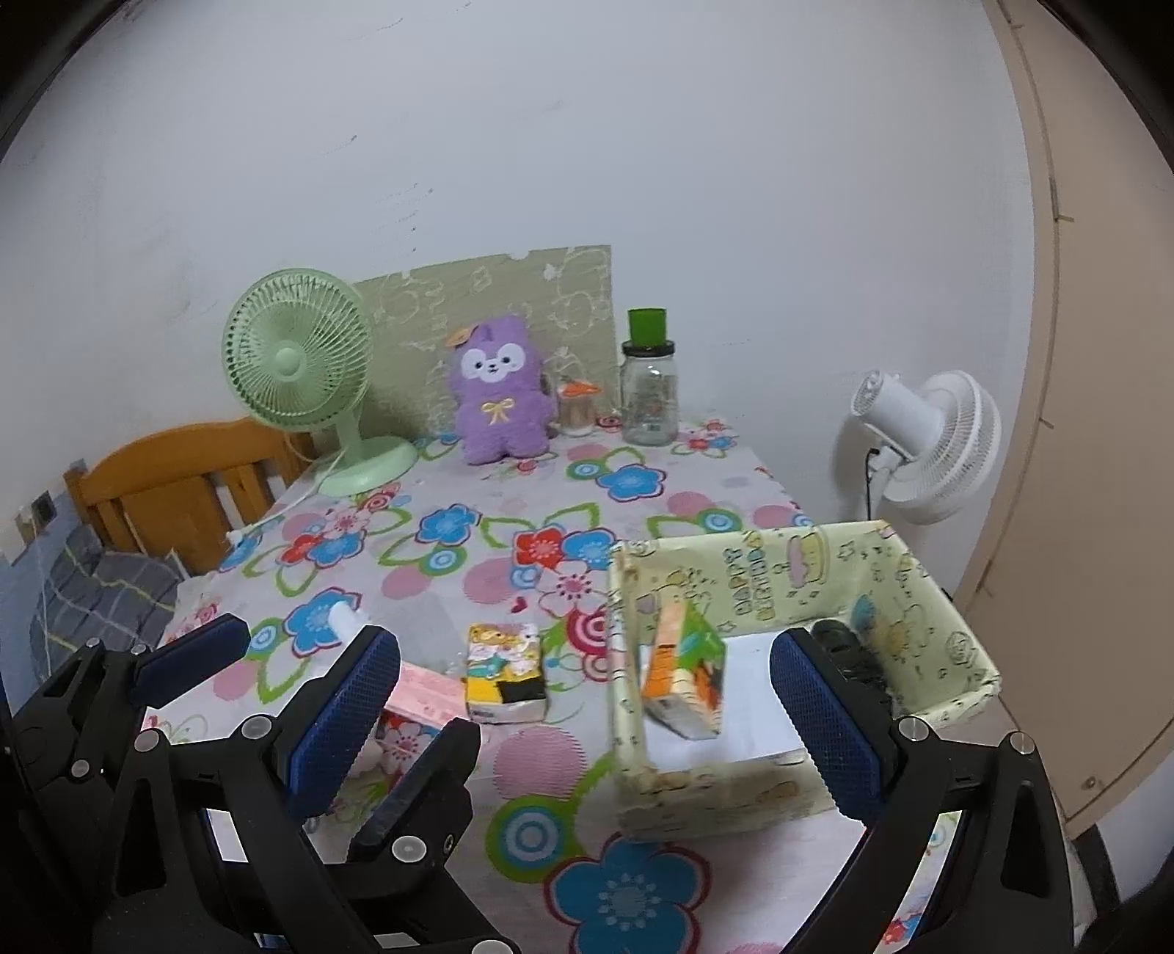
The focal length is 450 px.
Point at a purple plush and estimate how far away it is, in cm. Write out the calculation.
Location: (503, 393)
Edge pixels: (453, 395), (543, 383)
Apparent span = sqrt((543 - 453)**2 + (395 - 383)**2) = 91 px
True span ~ 13.1 cm
Distance = focal length * true span / apparent span = 450 * 13.1 / 91 = 64.8 cm
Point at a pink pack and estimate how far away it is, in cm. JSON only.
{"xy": [423, 694], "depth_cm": 27.2}
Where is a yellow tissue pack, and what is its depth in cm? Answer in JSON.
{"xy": [507, 672], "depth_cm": 28.1}
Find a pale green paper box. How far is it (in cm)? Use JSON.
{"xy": [771, 558], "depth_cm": 27.2}
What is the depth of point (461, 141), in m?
0.506
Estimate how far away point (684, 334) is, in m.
0.691
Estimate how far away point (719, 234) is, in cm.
60.7
